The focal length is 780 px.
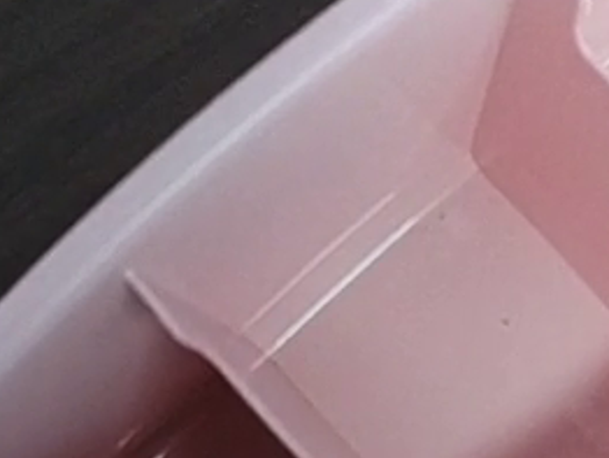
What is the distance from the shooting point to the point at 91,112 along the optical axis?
171mm

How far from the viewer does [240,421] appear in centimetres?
15.1

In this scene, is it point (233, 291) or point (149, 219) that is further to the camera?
point (233, 291)

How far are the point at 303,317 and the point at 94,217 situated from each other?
8.1cm

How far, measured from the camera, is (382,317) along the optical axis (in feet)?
0.498

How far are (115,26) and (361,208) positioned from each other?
7.8 centimetres

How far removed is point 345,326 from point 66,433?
0.064 m

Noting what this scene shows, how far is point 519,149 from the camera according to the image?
0.133 metres

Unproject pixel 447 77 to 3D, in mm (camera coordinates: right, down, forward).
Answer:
(19, -21, 107)

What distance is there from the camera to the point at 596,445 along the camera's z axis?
14.4cm

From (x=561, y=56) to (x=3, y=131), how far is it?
125mm

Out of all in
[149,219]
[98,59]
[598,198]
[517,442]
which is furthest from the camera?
[98,59]

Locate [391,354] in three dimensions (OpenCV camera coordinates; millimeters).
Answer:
(17, 24, 150)

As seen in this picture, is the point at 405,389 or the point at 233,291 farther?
the point at 405,389

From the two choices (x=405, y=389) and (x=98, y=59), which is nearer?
(x=405, y=389)

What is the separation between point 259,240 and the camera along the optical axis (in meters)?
0.108

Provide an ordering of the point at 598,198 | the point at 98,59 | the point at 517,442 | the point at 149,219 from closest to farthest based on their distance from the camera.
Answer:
the point at 149,219
the point at 598,198
the point at 517,442
the point at 98,59

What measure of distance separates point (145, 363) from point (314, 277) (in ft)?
0.165

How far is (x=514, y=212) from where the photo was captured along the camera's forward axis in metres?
0.154

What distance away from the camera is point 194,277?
9.8 centimetres

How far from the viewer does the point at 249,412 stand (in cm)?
15.1

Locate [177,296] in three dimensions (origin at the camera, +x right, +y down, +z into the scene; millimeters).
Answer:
(-16, 8, 96)

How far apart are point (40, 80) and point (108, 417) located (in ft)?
0.301
